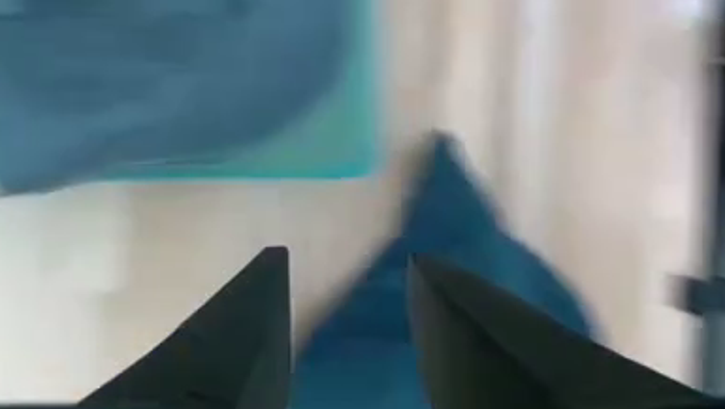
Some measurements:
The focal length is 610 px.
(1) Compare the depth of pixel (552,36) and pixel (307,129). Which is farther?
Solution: Pixel (552,36)
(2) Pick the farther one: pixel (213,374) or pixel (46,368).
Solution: Pixel (46,368)
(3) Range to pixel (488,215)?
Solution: 14.0 in
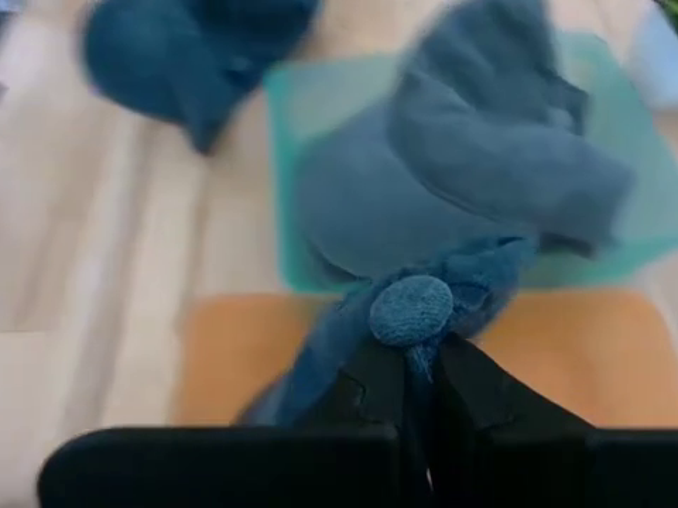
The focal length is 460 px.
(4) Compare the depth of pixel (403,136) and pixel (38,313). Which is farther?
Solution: Pixel (38,313)
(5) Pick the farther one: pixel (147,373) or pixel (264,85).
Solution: Pixel (264,85)
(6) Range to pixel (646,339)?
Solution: 9.3 in
